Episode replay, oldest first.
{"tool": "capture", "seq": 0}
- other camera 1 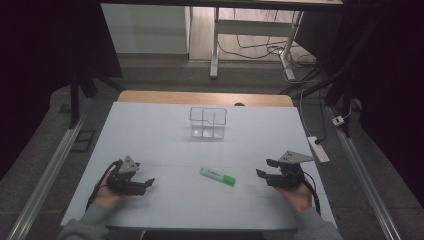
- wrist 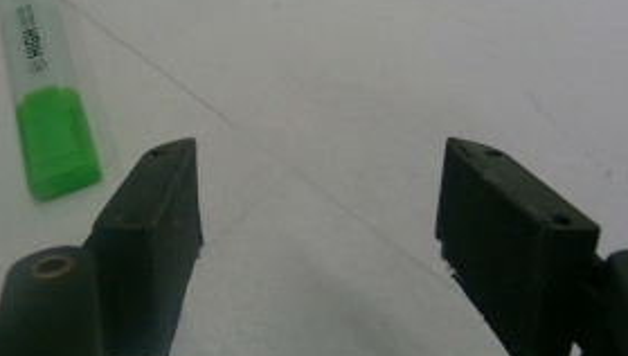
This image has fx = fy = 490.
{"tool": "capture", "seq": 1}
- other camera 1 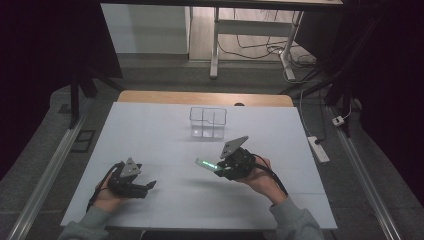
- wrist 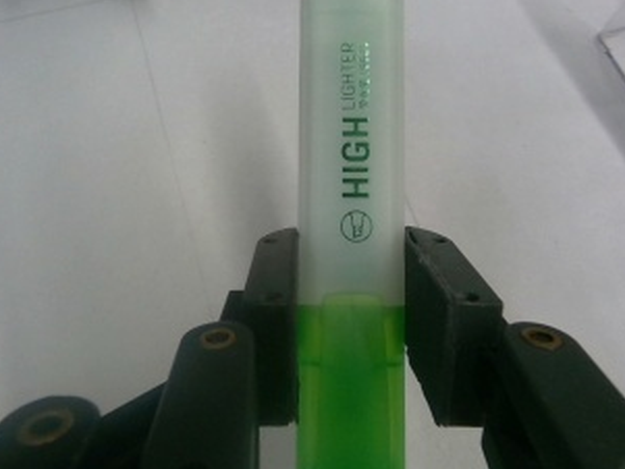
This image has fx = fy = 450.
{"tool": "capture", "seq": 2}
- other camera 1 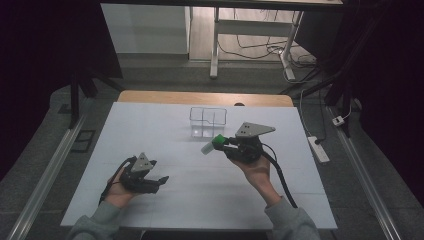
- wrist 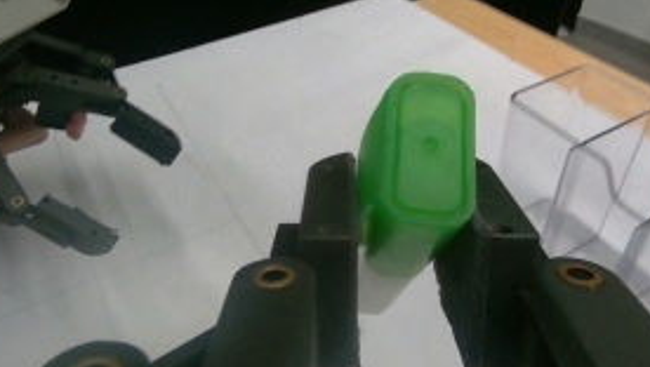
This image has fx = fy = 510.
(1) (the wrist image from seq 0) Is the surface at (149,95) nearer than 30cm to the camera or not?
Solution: Yes.
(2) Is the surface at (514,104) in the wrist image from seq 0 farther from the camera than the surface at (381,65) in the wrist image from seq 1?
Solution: Yes.
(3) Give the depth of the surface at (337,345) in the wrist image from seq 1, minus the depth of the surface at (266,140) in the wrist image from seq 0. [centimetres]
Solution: -10.3
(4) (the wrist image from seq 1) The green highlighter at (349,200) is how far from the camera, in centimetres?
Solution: 8.5
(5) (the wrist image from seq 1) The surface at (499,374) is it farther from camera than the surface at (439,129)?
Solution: No.
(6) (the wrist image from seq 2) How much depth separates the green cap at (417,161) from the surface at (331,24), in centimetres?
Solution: 46.1
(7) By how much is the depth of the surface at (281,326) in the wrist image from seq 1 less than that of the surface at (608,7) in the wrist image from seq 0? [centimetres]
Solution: 15.3
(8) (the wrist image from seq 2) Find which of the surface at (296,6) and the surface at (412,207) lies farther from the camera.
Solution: surface at (296,6)
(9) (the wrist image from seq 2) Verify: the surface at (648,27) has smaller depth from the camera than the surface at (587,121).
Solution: No.
